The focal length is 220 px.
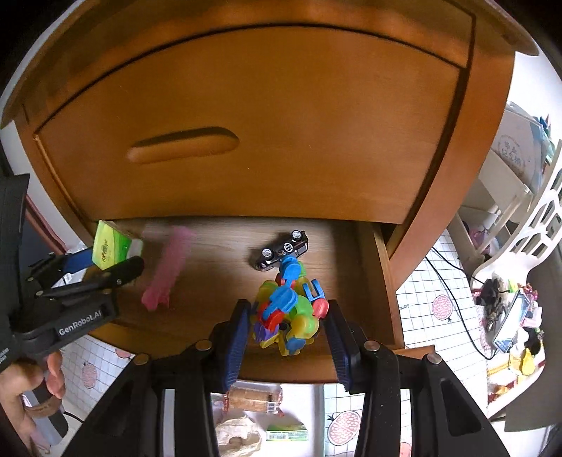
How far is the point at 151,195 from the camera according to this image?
0.165m

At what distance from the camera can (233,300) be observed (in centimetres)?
24.5

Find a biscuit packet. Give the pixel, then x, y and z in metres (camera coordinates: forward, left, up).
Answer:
[251,395], at (0.292, 0.054, -0.243)

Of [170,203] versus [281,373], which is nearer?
[281,373]

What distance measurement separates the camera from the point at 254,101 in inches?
4.16

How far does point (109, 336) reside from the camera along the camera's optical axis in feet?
0.378

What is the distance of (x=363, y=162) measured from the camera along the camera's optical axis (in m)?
0.135

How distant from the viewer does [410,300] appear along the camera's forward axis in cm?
41.4

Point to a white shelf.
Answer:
(519, 218)

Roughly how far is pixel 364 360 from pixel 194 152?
159 millimetres

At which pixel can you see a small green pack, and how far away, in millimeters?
(286, 432), 265 millimeters

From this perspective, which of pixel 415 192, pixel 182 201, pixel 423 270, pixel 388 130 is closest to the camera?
pixel 388 130

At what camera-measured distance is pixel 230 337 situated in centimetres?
7.9

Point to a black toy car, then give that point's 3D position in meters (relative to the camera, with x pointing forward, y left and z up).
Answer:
(282, 249), at (0.251, 0.002, -0.003)

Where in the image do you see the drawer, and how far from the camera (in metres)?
(376, 277), 0.210 metres

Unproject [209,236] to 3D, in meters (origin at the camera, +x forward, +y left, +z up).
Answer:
(0.301, 0.108, 0.015)

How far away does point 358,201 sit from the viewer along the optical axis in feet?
0.536

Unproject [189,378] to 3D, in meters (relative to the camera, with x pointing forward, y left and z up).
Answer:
(0.055, 0.030, -0.042)

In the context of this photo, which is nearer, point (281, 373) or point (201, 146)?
point (281, 373)

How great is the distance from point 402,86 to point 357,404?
0.432m

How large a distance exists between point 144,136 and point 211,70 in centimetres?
7.2

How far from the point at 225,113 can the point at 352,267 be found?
23.0 cm

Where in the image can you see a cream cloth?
[239, 437]
